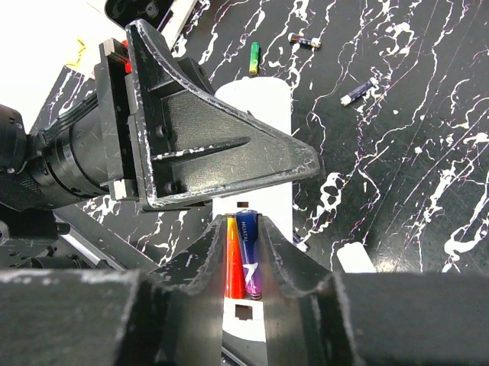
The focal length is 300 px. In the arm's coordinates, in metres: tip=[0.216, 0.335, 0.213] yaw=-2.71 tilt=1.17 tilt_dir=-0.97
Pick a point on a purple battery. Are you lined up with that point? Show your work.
Purple battery: at (247, 219)
Spot straight below the gripper: (244, 225)
Gap right in the picture ≈ 0.003 m
Gap up in the picture ≈ 0.003 m
Picture right, in the arm's axes = (cos(yaw), sin(yaw)) = (cos(-2.71), sin(-2.71)) = (-0.908, -0.418)
Picture up, in the arm's axes = (-sin(yaw), cos(yaw)) = (0.418, -0.908)
Move = gap right * picture right + gap up * picture up = 0.003 * (-0.908, -0.418) + 0.003 * (0.418, -0.908) = (-0.001, -0.004) m
Goal = tip + move = (0.216, 0.335) + (-0.001, -0.004) = (0.215, 0.331) m
Length of the move = sqrt((-0.001)^2 + (-0.004)^2) = 0.004 m
Lined up (within 0.02 m)? 0.004 < 0.02, so yes
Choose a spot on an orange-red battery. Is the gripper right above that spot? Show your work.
Orange-red battery: at (234, 276)
Spot straight below the gripper: (244, 225)
Gap right in the picture ≈ -0.009 m
Gap up in the picture ≈ -0.024 m
Picture right, in the arm's axes = (cos(yaw), sin(yaw)) = (cos(-2.71), sin(-2.71)) = (-0.908, -0.418)
Picture up, in the arm's axes = (-sin(yaw), cos(yaw)) = (0.418, -0.908)
Move = gap right * picture right + gap up * picture up = -0.009 * (-0.908, -0.418) + (-0.024) * (0.418, -0.908) = (-0.002, 0.026) m
Goal = tip + move = (0.216, 0.335) + (-0.002, 0.026) = (0.214, 0.361) m
Length of the move = sqrt((-0.002)^2 + 0.026^2) = 0.026 m
Lined up (within 0.02 m)? 0.026 >= 0.02, so no
